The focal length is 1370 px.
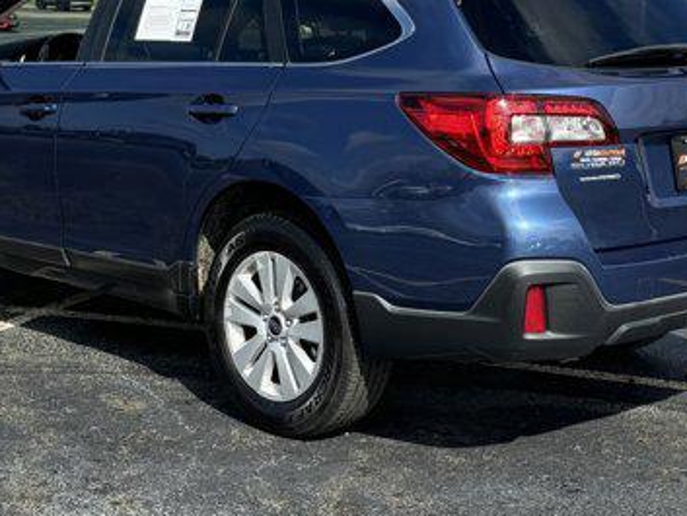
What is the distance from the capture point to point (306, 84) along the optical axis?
4.61 m

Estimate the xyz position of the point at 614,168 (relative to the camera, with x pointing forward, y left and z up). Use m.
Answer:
(4.24, -0.83, 0.28)

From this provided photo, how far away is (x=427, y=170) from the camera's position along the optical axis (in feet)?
13.8

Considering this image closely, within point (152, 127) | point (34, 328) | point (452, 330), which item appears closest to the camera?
point (452, 330)

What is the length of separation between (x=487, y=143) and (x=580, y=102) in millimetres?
323

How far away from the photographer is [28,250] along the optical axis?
18.9 feet

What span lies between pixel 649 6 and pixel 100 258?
90.6 inches

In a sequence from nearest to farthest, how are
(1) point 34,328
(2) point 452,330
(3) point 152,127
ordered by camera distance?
(2) point 452,330, (3) point 152,127, (1) point 34,328

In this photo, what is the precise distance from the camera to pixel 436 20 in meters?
4.35

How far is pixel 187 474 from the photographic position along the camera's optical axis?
14.6ft

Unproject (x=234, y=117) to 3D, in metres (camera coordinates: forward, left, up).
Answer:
(4.78, 0.38, 0.49)

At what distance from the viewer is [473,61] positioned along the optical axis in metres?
4.22

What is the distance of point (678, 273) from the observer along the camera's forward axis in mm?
4421

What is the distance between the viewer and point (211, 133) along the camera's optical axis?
4.86 meters

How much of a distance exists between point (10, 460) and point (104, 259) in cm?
108

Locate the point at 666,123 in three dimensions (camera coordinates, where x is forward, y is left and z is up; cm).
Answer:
(438, -103, 43)

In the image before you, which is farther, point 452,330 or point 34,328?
point 34,328

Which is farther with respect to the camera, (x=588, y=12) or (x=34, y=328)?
(x=34, y=328)

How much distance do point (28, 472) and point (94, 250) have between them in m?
1.21

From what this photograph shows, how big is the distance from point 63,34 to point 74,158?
714mm

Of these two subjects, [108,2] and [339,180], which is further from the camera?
[108,2]

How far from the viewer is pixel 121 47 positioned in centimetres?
536

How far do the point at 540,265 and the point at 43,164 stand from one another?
2.37 m
